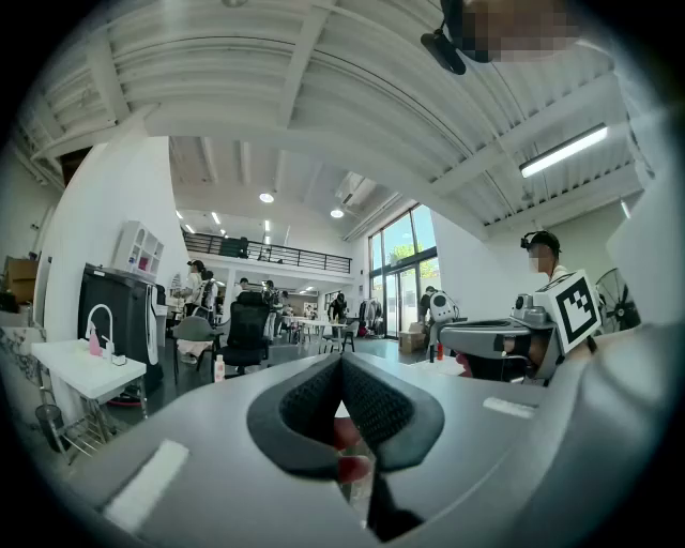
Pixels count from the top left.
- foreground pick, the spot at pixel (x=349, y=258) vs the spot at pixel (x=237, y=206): the spot at pixel (x=237, y=206)
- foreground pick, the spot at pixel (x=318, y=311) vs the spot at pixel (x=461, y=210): the spot at pixel (x=461, y=210)
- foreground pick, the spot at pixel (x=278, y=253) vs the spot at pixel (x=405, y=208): the spot at pixel (x=405, y=208)
